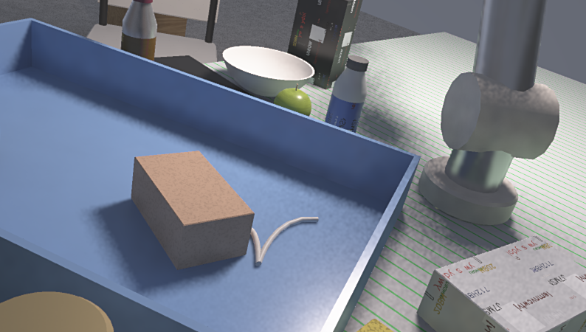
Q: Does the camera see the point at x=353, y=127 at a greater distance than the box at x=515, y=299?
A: yes
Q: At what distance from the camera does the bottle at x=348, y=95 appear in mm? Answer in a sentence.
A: The depth at the bottle at x=348, y=95 is 780 mm.
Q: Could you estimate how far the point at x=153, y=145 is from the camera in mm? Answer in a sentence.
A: From where the picture was taken, the point at x=153, y=145 is about 720 mm away.
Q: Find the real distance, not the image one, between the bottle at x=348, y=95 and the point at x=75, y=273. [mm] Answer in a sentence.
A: The segment joining the bottle at x=348, y=95 and the point at x=75, y=273 has a length of 485 mm.
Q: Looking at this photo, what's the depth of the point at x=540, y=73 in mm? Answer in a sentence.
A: The point at x=540, y=73 appears at a camera distance of 1546 mm.
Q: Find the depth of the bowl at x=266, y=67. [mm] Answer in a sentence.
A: The distance between the camera and the bowl at x=266, y=67 comes out to 1037 mm.
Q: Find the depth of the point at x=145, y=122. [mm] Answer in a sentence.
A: The estimated depth of the point at x=145, y=122 from the camera is 772 mm.
